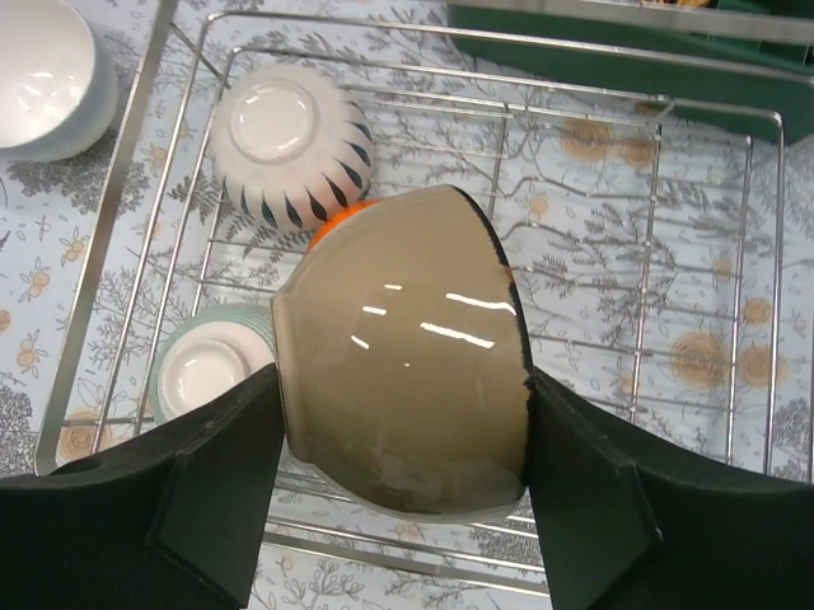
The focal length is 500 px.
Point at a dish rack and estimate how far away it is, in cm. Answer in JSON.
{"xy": [640, 219], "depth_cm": 36.3}
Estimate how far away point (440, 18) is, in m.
0.399
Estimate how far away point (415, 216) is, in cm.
14.0
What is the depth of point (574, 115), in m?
0.376
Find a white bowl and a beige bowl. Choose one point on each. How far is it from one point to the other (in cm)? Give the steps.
White bowl: pixel (289, 140), depth ≈ 30.0 cm
Beige bowl: pixel (402, 339), depth ≈ 11.9 cm
Difference across the image ≈ 13.0 cm
Depth difference = 30.0 - 11.9 = 18.1 cm
Straight-line distance = √(difference across the image² + depth difference²) = √(13.0² + 18.1²) = 22.3 cm
